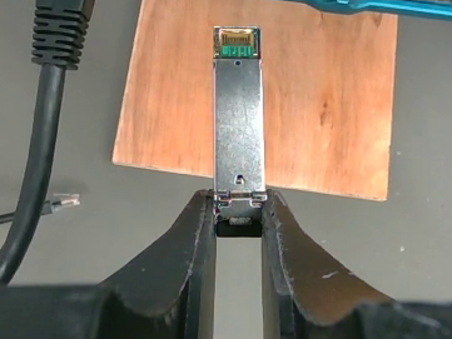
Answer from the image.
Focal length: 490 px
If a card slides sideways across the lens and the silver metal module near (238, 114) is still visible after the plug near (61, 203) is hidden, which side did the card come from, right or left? Left.
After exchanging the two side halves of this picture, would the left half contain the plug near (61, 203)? No.
